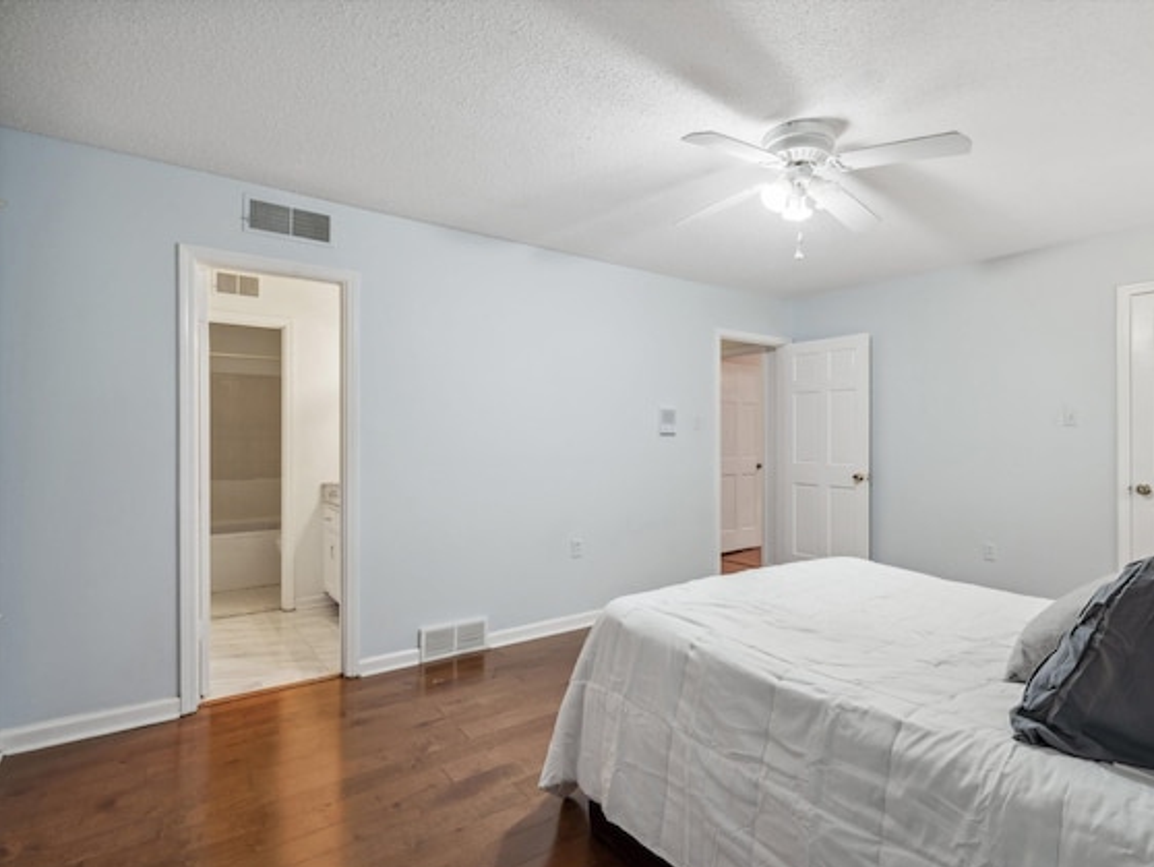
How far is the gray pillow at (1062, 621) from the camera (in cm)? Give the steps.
Opposite edges: (1112, 573), (1017, 682)
Physical size ≈ 34.2 cm
Size in pixels = √((1112 - 1017)² + (682 - 573)²) = 145 px
Focal length ≈ 610 px
Depth = focal length · physical size / size in pixels = 610 · 34.2 / 145 = 143.9 cm
